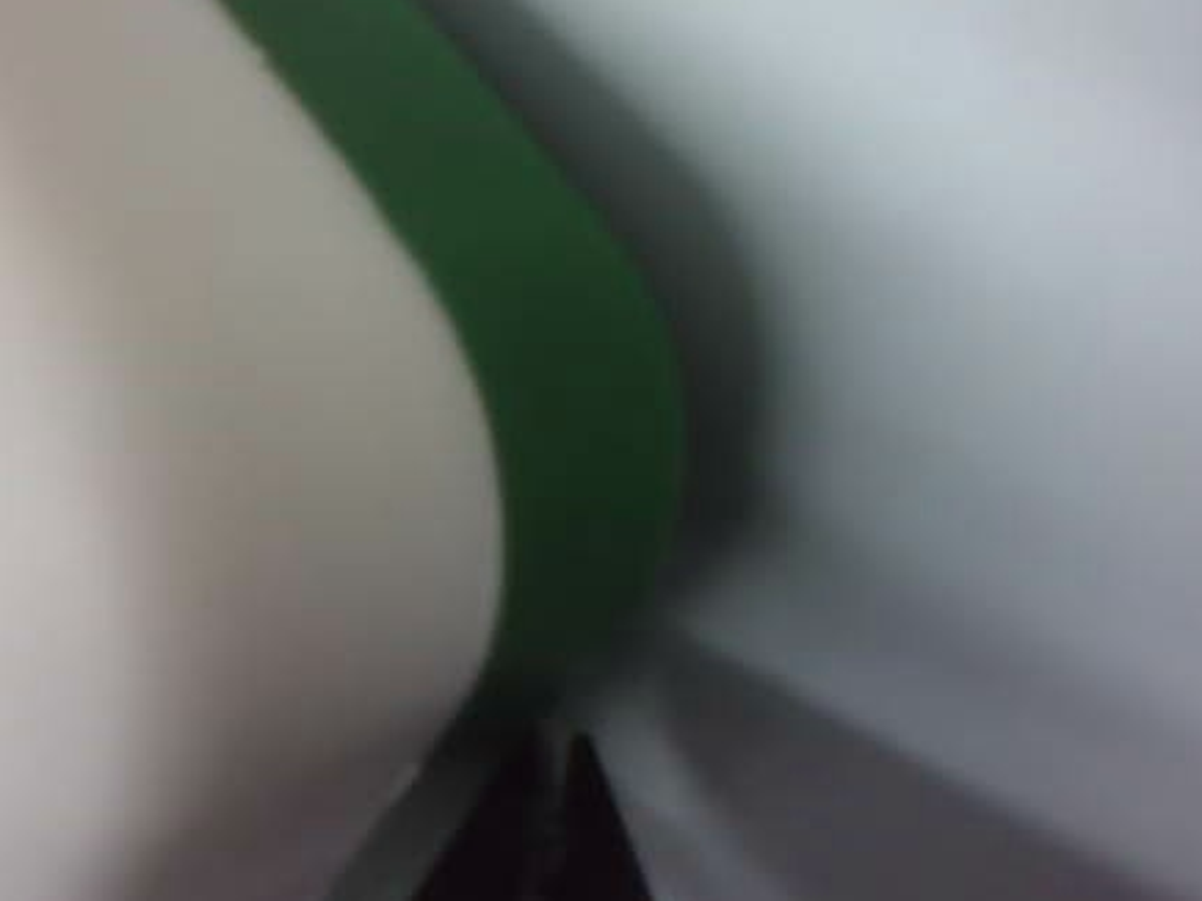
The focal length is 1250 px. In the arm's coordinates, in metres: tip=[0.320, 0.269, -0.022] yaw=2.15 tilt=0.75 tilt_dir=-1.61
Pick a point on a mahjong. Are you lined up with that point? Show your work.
Mahjong: at (131, 333)
Going straight down, the gripper lands at: (715, 664)
Gap right in the image ≈ -0.007 m
Gap up in the image ≈ 0.037 m
Image right, in the arm's axes = (cos(yaw), sin(yaw)) = (cos(2.15), sin(2.15)) = (-0.547, 0.837)
Image up, in the arm's axes = (-sin(yaw), cos(yaw)) = (-0.837, -0.547)
Move = gap right × image right + gap up × image up = -0.007 × (-0.547, 0.837) + 0.037 × (-0.837, -0.547) = (-0.027, -0.026) m
Target = tip + move = (0.320, 0.269) + (-0.027, -0.026) = (0.293, 0.243) m
Distance to move = √((-0.027)² + (-0.026)²) = 0.037 m
Lined up (within 0.02 m)? 0.037 ≥ 0.02, so no
